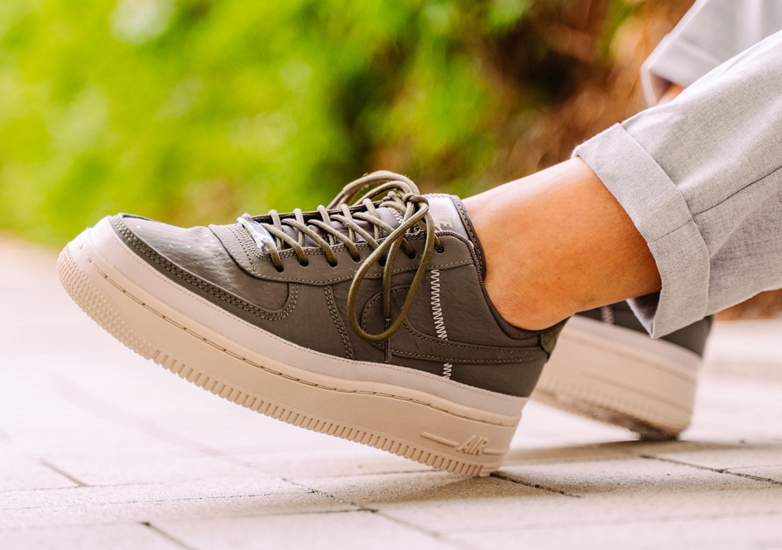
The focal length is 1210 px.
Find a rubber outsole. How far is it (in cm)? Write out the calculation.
Position in the image: (279, 380)
Edge pixels: (60, 280), (498, 465)
Size in pixels = sqrt((498 - 60)**2 + (465 - 280)**2) = 475 px
Actual size ~ 25.8 cm
Depth = focal length * actual size / size in pixels = 1210 * 25.8 / 475 = 65.7 cm
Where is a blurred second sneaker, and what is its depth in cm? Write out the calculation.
Position in the image: (625, 372)
Edge pixels: (549, 363), (696, 380)
Size in pixels = sqrt((696 - 549)**2 + (380 - 363)**2) = 148 px
Actual size ~ 10.4 cm
Depth = focal length * actual size / size in pixels = 1210 * 10.4 / 148 = 85.0 cm
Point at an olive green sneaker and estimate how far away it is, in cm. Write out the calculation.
Position in the image: (328, 317)
Edge pixels: (62, 254), (539, 371)
Size in pixels = sqrt((539 - 62)**2 + (371 - 254)**2) = 491 px
Actual size ~ 27.2 cm
Depth = focal length * actual size / size in pixels = 1210 * 27.2 / 491 = 67.0 cm
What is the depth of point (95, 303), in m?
0.65
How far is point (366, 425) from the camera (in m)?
0.66
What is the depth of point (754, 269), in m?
0.66
